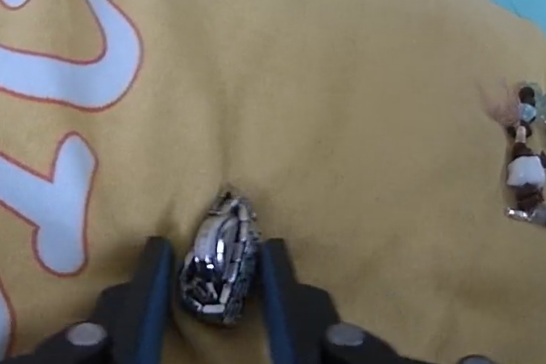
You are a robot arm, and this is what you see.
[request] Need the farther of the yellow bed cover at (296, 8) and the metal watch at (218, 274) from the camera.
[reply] Probably the yellow bed cover.
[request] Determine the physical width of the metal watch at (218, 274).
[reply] roughly 1.7 cm
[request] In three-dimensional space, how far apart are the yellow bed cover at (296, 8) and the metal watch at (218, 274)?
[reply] approx 10.9 cm
